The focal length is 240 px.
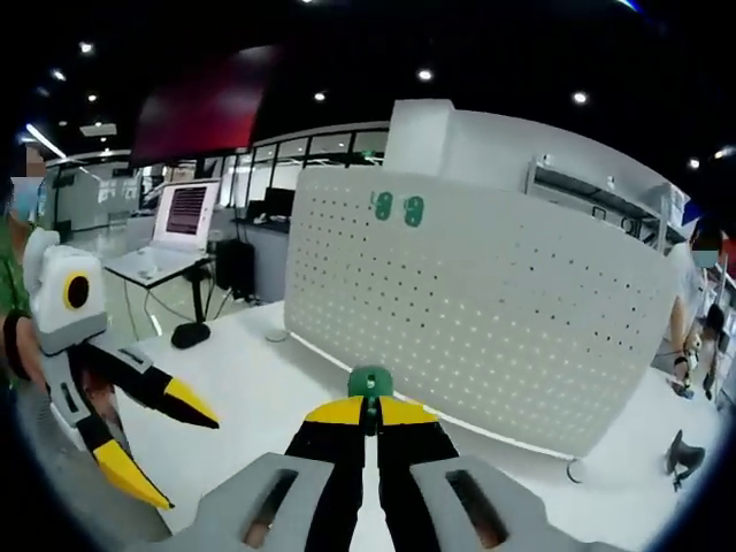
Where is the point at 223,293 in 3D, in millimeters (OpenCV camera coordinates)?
(-1667, 102, 2379)

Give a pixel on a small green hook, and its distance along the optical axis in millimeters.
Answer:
[370,384], 122 millimeters

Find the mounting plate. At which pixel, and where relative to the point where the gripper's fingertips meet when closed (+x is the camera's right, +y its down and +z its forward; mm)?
(484,311), offset (143, -19, 180)

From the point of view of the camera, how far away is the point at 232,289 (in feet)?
7.79

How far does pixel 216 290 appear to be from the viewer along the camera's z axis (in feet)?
7.95

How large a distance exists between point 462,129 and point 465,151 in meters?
0.30

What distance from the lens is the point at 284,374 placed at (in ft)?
1.35

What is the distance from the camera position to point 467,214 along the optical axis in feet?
0.98

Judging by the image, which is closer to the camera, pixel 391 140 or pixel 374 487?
pixel 374 487

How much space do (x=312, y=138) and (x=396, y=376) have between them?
4819 mm

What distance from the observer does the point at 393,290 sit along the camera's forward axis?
0.38 metres

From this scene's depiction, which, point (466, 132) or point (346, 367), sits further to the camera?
point (466, 132)

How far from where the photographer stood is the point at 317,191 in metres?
0.43

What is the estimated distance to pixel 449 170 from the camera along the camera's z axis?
2.48 m

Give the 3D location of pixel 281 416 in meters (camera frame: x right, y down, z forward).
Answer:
(-0.139, 0.203, 0.316)

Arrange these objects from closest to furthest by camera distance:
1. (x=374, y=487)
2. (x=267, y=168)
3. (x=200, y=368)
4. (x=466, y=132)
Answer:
(x=374, y=487)
(x=200, y=368)
(x=466, y=132)
(x=267, y=168)

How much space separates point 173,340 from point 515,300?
62.4 centimetres

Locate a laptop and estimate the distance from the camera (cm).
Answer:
(184, 215), 61.0 cm

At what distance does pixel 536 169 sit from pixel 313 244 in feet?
6.83

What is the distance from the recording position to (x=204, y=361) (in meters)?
0.38
